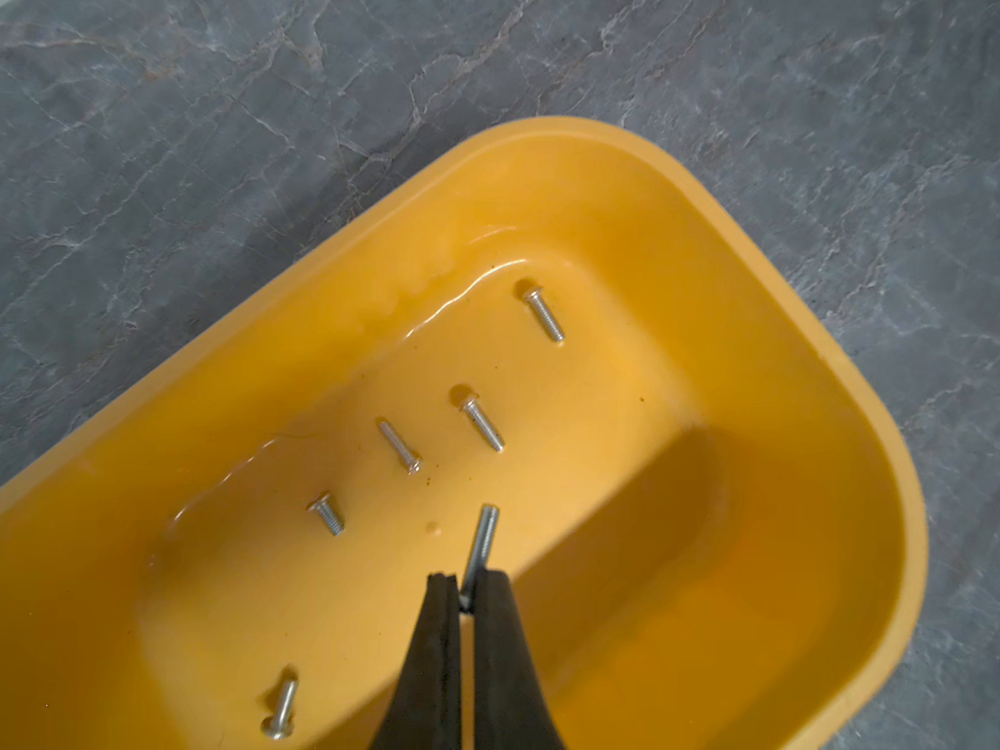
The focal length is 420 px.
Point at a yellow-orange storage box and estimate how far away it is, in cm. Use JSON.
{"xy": [817, 364], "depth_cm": 11.3}
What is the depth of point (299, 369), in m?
0.148
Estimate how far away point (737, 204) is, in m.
0.184
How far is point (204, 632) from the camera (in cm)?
16.1
